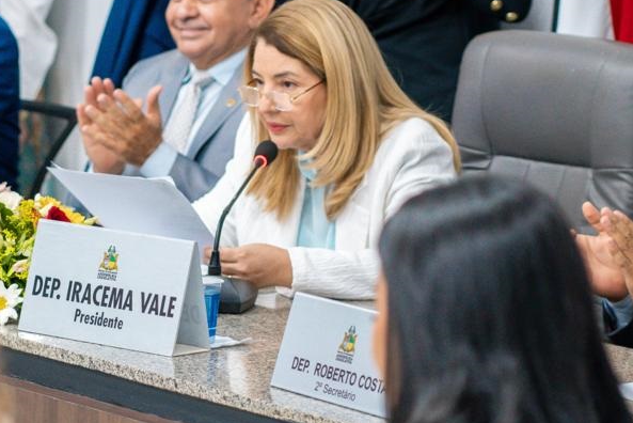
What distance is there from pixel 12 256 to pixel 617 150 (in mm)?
1665

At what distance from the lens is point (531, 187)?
2492 mm

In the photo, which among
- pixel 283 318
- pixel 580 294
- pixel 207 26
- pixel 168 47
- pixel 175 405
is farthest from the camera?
pixel 168 47

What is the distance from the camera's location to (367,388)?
3.99 metres

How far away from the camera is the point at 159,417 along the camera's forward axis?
14.2 ft

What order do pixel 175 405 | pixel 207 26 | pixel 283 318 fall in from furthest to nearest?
pixel 207 26, pixel 283 318, pixel 175 405

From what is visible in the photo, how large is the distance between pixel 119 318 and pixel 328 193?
1.26m

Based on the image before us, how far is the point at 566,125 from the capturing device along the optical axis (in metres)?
6.32

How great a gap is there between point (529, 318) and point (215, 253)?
279 centimetres

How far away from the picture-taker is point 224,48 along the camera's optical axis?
7017mm

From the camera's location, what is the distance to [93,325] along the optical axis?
4.64 metres

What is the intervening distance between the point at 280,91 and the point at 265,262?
1.92 feet

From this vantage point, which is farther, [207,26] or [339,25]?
[207,26]

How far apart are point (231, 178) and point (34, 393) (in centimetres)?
147

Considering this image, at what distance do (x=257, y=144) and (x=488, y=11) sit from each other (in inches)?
63.3

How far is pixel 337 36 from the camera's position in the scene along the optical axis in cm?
579

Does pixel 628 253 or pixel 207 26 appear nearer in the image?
pixel 628 253

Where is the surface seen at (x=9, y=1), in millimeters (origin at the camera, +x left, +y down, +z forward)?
(956, -652, 9555)

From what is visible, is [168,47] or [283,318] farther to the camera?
[168,47]

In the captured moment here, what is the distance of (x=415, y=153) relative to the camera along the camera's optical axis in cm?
570

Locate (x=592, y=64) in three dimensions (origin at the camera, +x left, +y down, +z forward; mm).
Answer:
(-556, -295, 6208)

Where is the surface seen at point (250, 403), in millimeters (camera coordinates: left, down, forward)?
(87, 253, 4065)

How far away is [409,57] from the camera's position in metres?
7.45
